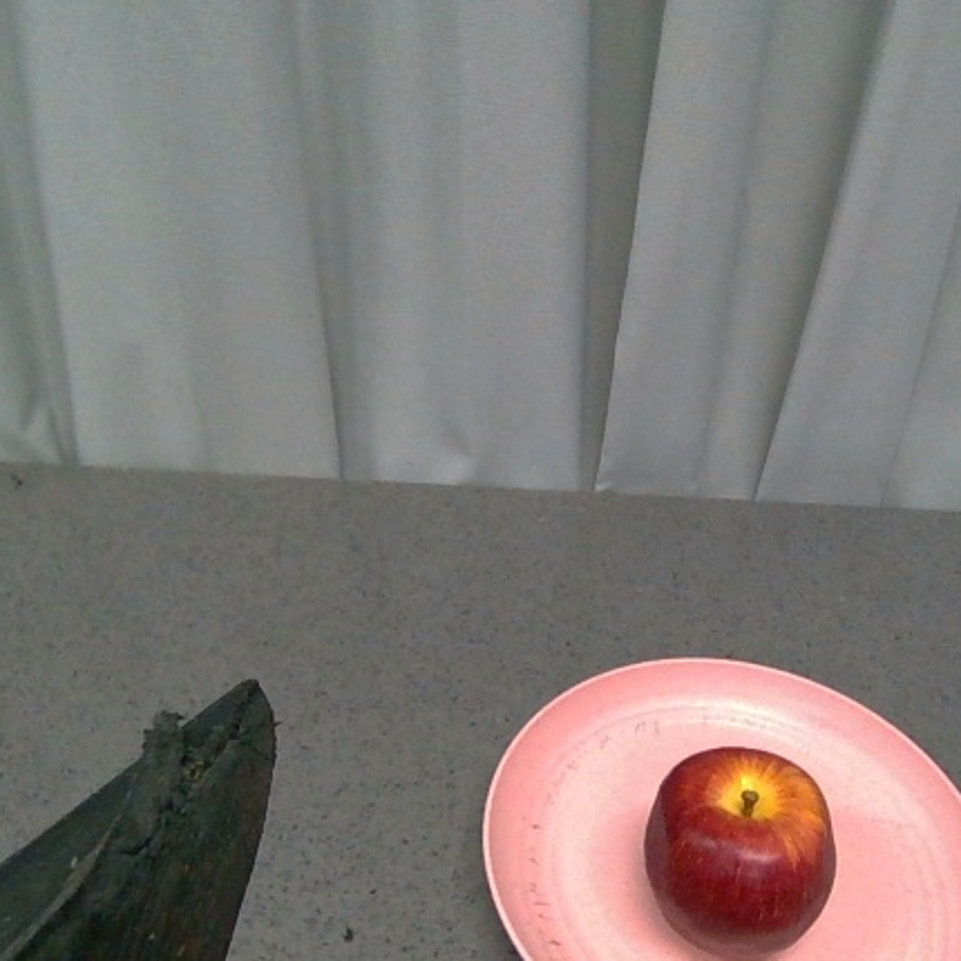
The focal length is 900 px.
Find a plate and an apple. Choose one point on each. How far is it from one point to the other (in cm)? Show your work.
Plate: at (912, 937), depth ≈ 38.4 cm
Apple: at (740, 848), depth ≈ 33.7 cm
Offset in the image plane ≈ 10.1 cm
Depth offset = 38.4 - 33.7 = 4.7 cm
Straight-line distance = sqrt(offset in the image plane^2 + depth offset^2) = sqrt(10.1^2 + 4.7^2) = 11.1 cm
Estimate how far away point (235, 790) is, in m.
0.087
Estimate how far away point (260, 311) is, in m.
0.632
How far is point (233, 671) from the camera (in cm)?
51.5
